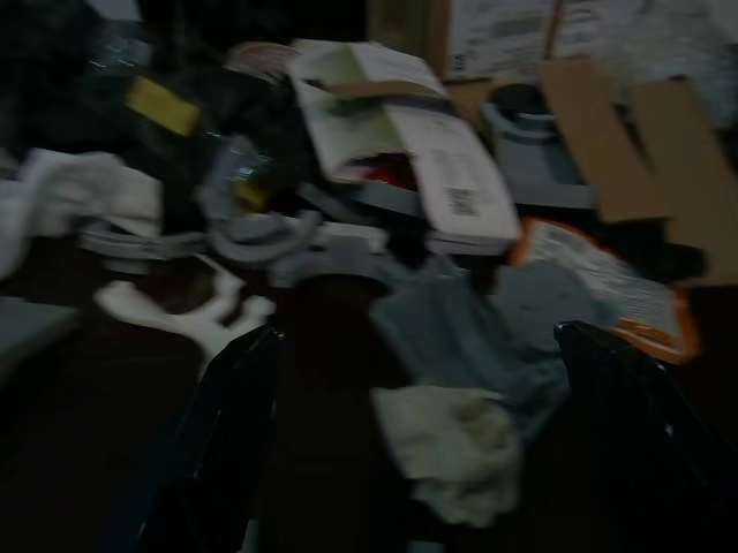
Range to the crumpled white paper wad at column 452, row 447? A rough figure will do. About 144 mm
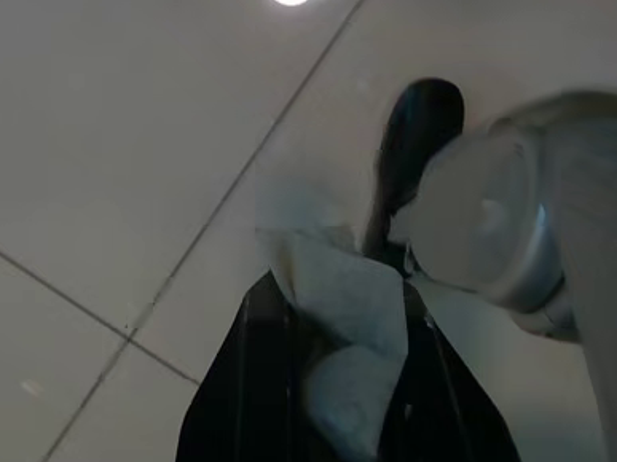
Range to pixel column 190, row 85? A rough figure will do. About 619 mm
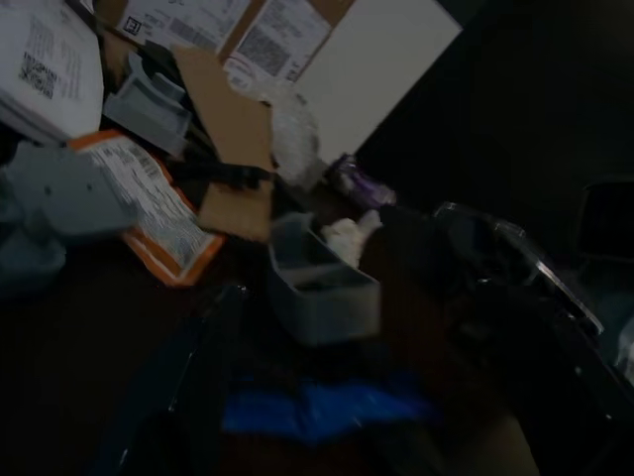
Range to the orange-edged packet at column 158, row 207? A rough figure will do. About 216 mm
